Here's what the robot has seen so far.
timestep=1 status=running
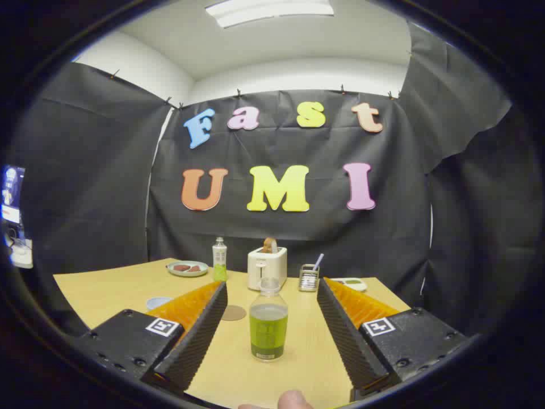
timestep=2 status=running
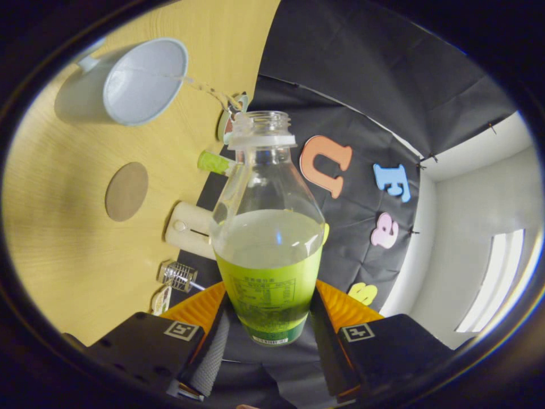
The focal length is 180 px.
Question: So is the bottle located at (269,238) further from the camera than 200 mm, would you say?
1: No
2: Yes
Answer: 1

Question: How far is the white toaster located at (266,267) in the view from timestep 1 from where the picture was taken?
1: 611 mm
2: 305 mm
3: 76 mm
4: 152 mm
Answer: 1

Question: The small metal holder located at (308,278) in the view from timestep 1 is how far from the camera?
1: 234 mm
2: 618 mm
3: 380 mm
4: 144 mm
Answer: 2

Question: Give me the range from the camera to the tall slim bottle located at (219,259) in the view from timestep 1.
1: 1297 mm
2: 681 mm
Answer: 2

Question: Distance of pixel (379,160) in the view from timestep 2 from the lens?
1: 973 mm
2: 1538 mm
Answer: 1

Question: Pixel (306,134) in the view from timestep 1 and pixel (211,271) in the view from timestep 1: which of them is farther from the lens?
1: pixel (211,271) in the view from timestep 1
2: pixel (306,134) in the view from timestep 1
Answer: 2

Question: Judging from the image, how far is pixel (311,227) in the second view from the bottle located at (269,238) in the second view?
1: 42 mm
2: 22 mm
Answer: 2

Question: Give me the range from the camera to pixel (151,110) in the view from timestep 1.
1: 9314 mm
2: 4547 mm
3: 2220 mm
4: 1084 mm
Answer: 4

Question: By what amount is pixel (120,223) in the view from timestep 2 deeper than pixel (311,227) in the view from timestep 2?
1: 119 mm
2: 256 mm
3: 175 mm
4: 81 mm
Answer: 3

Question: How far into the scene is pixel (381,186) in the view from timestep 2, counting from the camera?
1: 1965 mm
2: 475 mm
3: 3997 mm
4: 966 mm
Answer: 4

